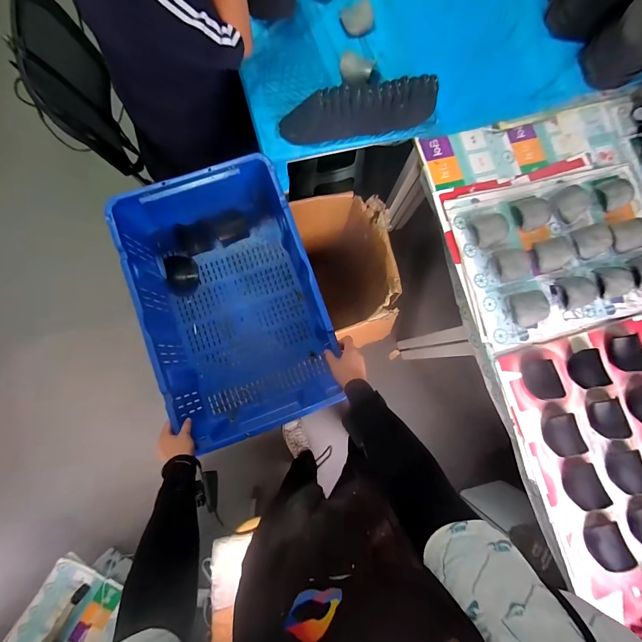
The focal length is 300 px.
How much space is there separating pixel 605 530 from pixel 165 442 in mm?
1055

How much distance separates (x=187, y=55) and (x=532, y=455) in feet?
4.529

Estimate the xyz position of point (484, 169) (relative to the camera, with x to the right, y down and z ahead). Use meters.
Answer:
(0.458, -0.424, 0.850)

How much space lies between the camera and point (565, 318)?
0.795 m

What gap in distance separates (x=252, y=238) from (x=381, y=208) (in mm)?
431

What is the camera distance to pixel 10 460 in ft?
5.318

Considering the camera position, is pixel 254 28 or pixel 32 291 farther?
pixel 32 291

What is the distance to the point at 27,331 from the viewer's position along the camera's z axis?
5.277 feet

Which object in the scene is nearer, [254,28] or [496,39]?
[254,28]

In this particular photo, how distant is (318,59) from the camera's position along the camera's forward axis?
0.878m

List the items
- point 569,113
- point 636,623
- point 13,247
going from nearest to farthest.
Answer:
1. point 636,623
2. point 569,113
3. point 13,247

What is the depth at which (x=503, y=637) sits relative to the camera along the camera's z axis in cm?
21.7

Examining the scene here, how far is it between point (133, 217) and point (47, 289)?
1.280 meters

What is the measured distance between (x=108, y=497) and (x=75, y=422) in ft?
1.550

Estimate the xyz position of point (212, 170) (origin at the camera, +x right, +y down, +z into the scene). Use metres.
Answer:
(-0.279, -0.388, 0.787)

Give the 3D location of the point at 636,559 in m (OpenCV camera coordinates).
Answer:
(0.751, 0.569, 0.720)

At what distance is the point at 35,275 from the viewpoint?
1.612 metres

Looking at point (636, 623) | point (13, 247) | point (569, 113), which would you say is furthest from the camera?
point (13, 247)

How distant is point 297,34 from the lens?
891 mm

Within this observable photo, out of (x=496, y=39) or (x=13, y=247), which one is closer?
(x=496, y=39)

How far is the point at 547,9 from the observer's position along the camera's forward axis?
97.3cm

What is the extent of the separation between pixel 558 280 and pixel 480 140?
0.453m

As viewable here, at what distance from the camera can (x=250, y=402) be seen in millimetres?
878
